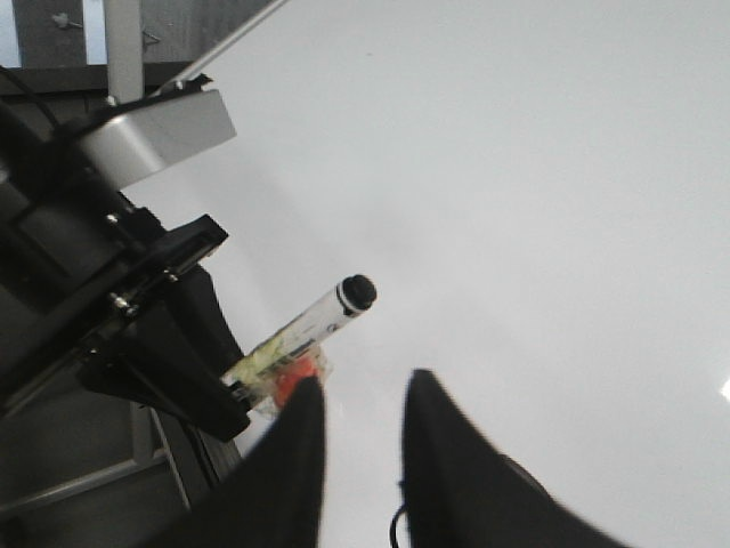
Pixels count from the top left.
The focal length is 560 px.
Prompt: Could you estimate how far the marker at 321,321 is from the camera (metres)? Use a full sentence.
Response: The camera sees the marker at 321,321 at a depth of 0.239 meters.

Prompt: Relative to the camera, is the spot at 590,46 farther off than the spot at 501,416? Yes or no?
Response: Yes

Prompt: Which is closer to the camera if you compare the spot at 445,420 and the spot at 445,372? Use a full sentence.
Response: When the spot at 445,420 and the spot at 445,372 are compared by distance to the camera, the closer is the spot at 445,420.

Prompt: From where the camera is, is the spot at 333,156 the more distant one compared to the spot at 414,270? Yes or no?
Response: Yes

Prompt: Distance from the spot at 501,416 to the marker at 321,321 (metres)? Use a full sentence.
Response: The distance of the marker at 321,321 from the spot at 501,416 is about 0.172 meters.

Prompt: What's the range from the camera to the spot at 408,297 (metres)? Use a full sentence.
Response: The spot at 408,297 is at a depth of 0.415 meters.

